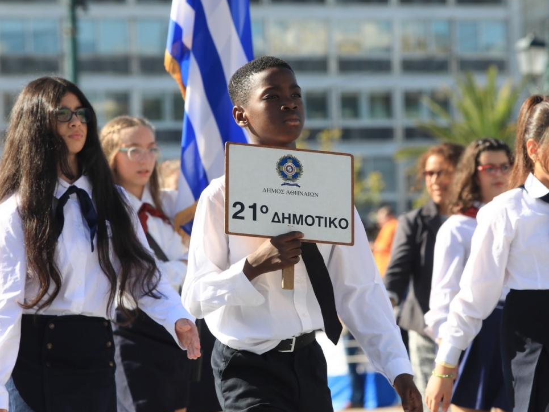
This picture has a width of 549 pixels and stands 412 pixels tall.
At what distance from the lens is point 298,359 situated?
23.9 feet

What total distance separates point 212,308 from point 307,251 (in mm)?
486

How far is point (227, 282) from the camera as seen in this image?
6.94m

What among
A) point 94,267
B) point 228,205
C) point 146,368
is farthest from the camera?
point 146,368

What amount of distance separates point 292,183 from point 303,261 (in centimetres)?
44

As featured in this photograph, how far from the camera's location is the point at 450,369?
913 centimetres

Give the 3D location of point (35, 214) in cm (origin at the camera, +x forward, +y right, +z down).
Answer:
(800, -97, 3)

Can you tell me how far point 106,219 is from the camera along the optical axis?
8.45 m

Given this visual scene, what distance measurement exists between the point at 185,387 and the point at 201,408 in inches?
39.7

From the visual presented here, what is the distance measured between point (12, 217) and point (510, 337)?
2479 mm

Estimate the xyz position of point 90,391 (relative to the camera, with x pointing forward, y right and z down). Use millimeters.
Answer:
(7975, -744, 752)

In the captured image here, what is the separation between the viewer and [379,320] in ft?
24.9

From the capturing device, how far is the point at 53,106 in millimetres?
8455

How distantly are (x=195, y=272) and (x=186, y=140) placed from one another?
16.5 ft

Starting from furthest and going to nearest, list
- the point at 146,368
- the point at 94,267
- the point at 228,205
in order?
the point at 146,368, the point at 94,267, the point at 228,205

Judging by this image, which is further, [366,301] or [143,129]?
[143,129]

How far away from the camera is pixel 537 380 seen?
28.8 ft

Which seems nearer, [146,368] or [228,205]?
[228,205]

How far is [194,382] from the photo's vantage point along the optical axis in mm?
12407

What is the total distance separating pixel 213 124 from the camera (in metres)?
12.3

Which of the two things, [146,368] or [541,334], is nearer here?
[541,334]

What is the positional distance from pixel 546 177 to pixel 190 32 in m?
4.03

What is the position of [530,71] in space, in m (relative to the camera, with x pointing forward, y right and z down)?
(35.11, 4.57, -2.39)
